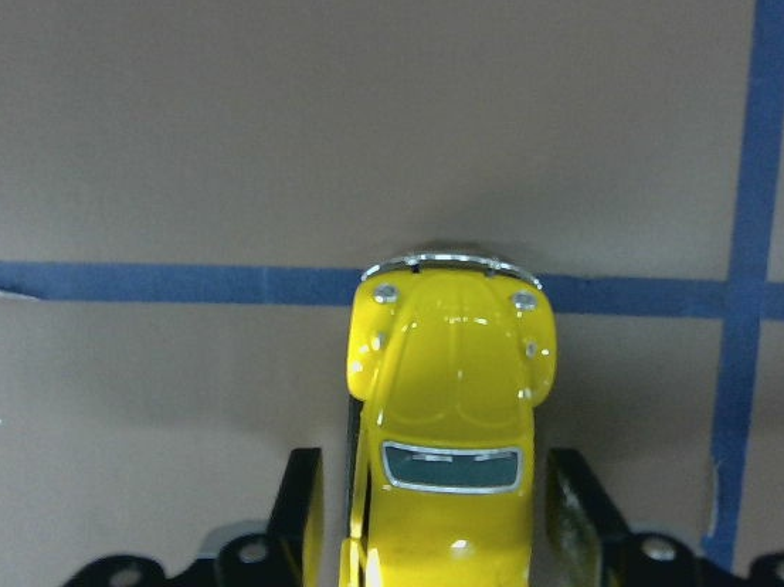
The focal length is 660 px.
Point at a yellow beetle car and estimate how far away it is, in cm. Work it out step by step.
Location: (447, 387)
Opposite edges: (357, 419), (535, 424)
Size in pixels = sqrt((535 - 357)**2 + (424 - 419)**2) = 178 px
Real size ~ 3.8 cm
Depth = focal length * real size / size in pixels = 660 * 3.8 / 178 = 14.1 cm
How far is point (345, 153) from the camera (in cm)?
16.3
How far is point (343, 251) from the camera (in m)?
0.167
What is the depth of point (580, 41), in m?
0.160
